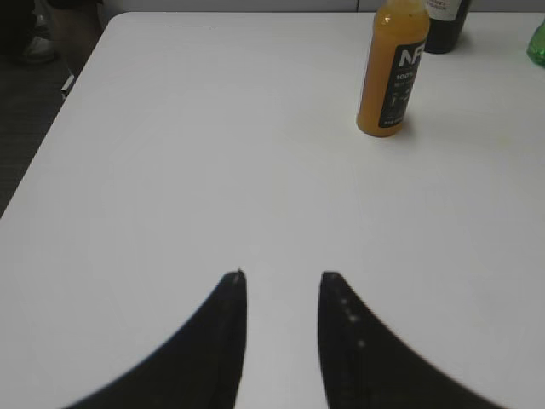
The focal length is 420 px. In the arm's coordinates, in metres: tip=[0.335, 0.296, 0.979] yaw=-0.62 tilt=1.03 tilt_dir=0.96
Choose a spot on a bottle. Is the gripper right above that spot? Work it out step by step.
Bottle: pixel (402, 20)
Where the gripper would land: below the image
Offset right in the image ≈ 0.096 m
Offset up in the image ≈ 0.265 m
Image right, in the arm's axes = (cos(yaw), sin(yaw)) = (cos(-0.62), sin(-0.62)) = (0.814, -0.581)
Image up, in the arm's axes = (-sin(yaw), cos(yaw)) = (0.581, 0.814)
Move = offset right * image right + offset up * image up = 0.096 * (0.814, -0.581) + 0.265 * (0.581, 0.814) = (0.232, 0.160) m
Target = tip + move = (0.335, 0.296) + (0.232, 0.160) = (0.567, 0.456) m
Distance to move = sqrt(0.232^2 + 0.160^2) = 0.282 m
Lined up (within 0.02 m)? 0.282 >= 0.02, so no
